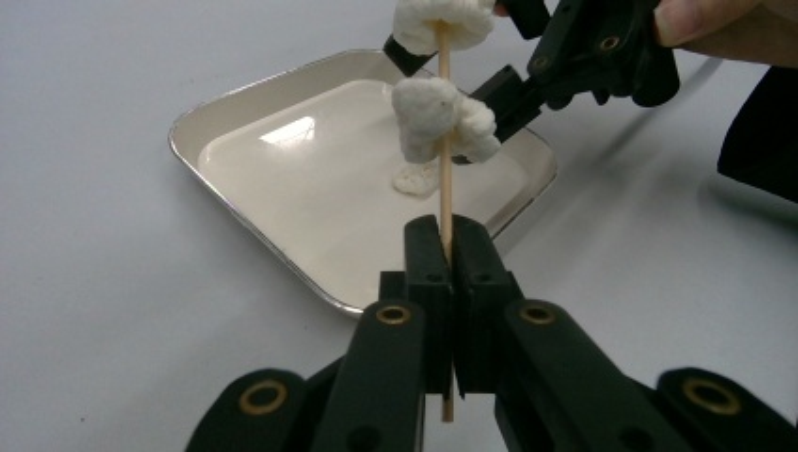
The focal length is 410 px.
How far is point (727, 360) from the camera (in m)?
0.168
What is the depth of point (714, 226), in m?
0.222
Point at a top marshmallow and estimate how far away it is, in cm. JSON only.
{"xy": [463, 23], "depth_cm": 11.5}
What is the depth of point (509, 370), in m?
0.069
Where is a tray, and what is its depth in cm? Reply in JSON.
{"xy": [287, 145], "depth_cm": 21.5}
